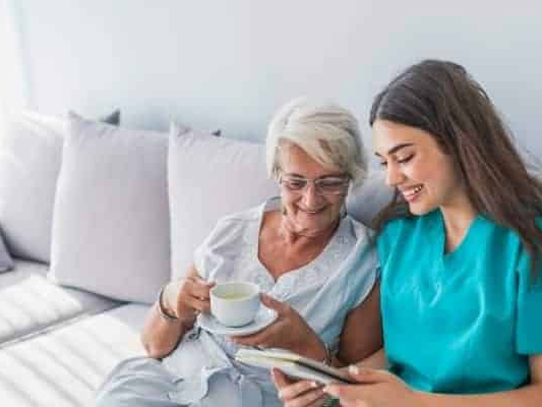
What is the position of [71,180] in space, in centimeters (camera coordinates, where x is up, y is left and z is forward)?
(7, 59, 241)

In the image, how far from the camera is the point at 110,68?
111 inches

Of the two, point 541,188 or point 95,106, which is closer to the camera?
point 541,188

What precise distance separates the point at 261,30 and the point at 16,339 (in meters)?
1.09

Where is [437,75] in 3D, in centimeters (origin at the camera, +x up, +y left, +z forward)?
(22, -29, 139)

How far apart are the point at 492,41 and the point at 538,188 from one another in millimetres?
588

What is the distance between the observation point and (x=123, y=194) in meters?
2.31

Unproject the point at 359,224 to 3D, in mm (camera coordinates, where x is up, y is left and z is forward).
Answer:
(-45, -189, 1728)

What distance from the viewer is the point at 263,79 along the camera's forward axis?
7.75ft

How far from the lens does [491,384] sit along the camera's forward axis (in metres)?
1.40

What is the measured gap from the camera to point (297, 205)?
1.66m

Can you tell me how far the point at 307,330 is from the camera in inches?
61.5

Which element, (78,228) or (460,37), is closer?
(460,37)

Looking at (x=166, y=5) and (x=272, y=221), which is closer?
(x=272, y=221)

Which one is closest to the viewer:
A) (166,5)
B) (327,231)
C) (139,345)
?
(327,231)

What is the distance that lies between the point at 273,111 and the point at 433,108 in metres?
1.04

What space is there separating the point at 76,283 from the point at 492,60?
134cm

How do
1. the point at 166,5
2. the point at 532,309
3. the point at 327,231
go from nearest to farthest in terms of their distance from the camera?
the point at 532,309 < the point at 327,231 < the point at 166,5

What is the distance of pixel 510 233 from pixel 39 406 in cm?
107

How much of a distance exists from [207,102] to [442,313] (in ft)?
4.31

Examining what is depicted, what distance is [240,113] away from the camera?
2.46 meters

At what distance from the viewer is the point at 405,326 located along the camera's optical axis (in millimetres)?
1526

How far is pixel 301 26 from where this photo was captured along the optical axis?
87.5 inches
